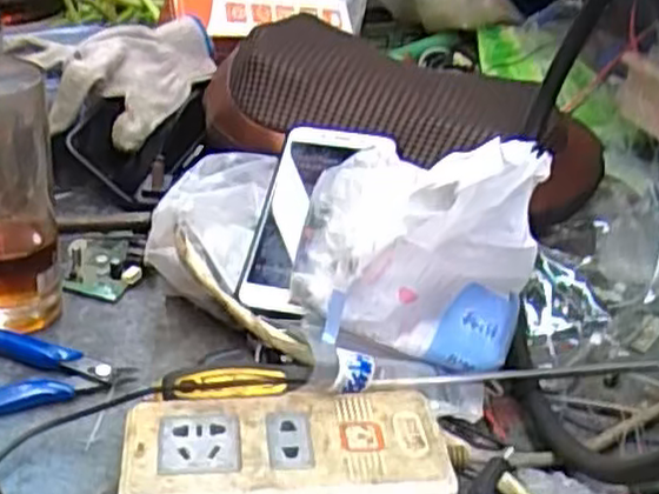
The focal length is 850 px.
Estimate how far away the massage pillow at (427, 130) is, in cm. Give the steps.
Edge pixels: (217, 67), (600, 176)
True size ≈ 27.8 cm
Apparent size = √((600 − 217)² + (176 − 67)²) = 398 px
Distance = focal length × true size / apparent size = 850 × 27.8 / 398 = 59.4 cm
